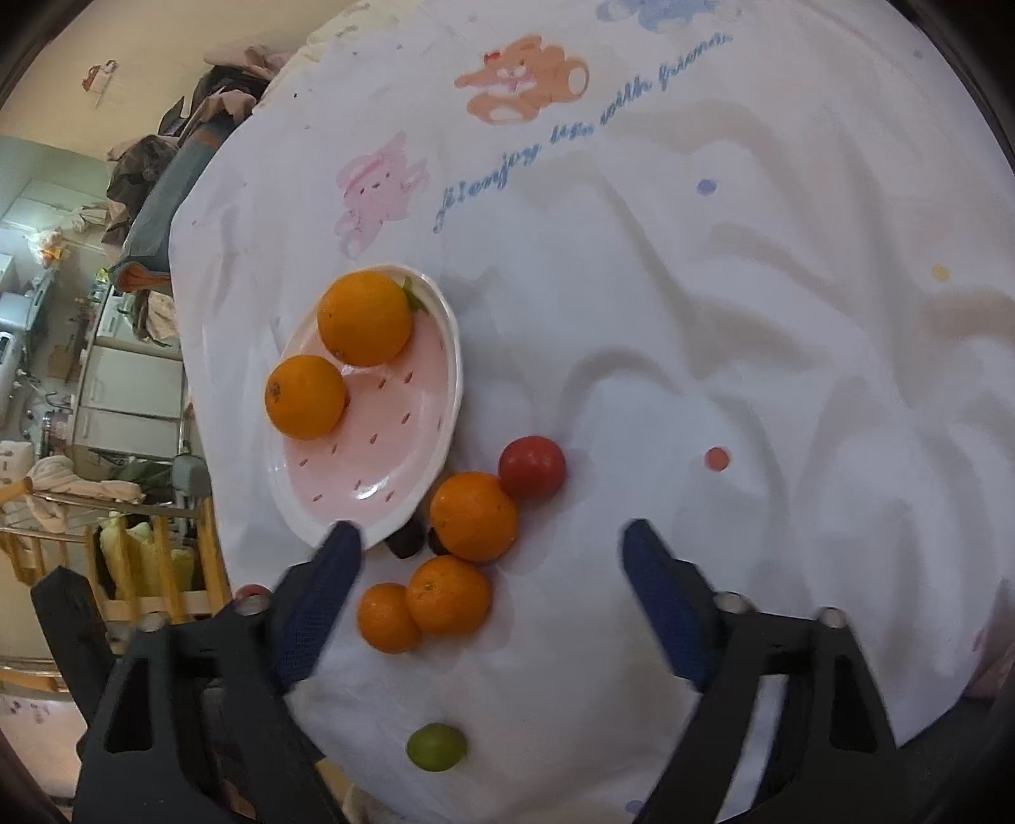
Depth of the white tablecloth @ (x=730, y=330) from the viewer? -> Approximately 0.140 metres
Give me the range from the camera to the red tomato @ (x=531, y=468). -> Approximately 0.166 metres
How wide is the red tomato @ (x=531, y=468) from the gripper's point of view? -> Approximately 0.031 metres
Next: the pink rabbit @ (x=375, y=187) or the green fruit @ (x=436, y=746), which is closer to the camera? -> The green fruit
